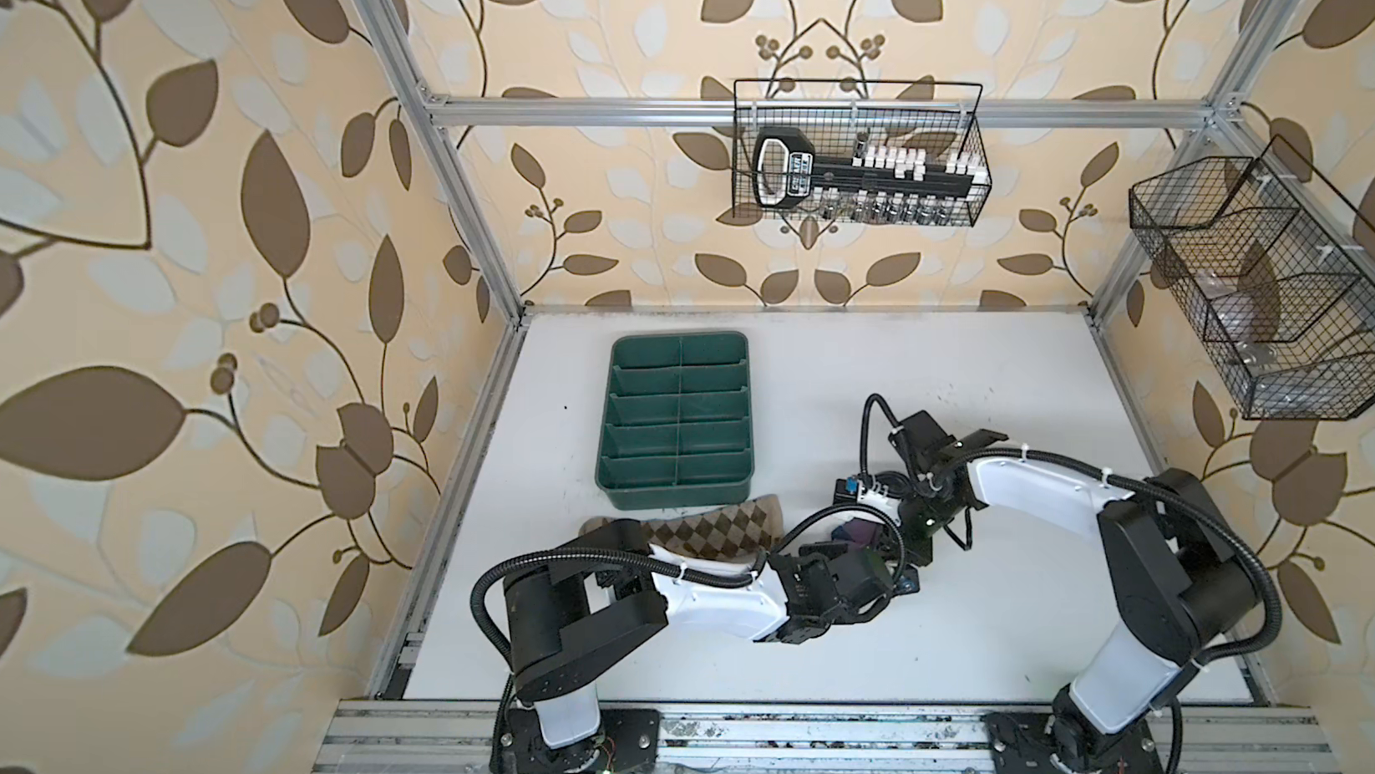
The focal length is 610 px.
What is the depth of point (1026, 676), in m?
0.800
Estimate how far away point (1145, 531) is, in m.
0.477
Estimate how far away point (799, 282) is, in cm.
121.6
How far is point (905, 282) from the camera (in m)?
1.213
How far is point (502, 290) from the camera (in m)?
1.196
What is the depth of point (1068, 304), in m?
1.259
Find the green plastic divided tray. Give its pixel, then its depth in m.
(676, 430), 0.972 m
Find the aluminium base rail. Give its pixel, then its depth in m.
(927, 767), 0.742 m
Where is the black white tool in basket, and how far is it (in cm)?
(896, 184), 84.2 cm
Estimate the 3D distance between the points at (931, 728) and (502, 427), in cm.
80.3
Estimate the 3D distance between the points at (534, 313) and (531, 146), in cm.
36.4
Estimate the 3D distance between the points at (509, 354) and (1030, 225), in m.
1.013
